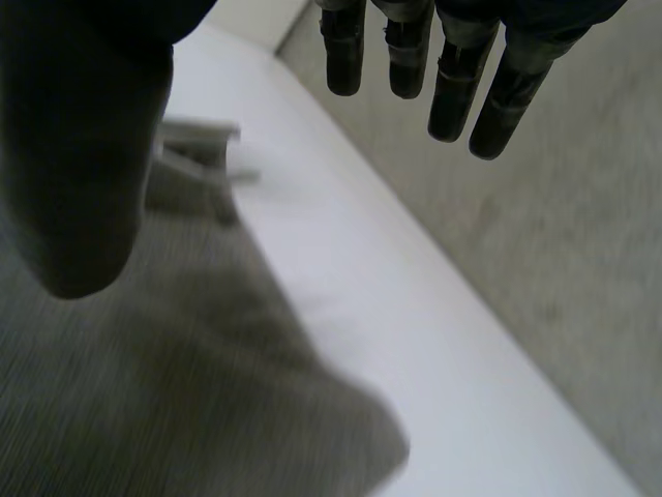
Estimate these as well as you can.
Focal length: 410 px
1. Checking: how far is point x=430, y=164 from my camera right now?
733 millimeters, roughly.
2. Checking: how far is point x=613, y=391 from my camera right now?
579 millimeters, roughly.
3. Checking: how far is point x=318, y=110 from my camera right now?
842 millimeters, roughly.
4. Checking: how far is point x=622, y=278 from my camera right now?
570 millimeters, roughly.
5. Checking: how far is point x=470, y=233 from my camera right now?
695 millimeters, roughly.
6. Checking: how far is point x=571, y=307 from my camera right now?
607 millimeters, roughly.
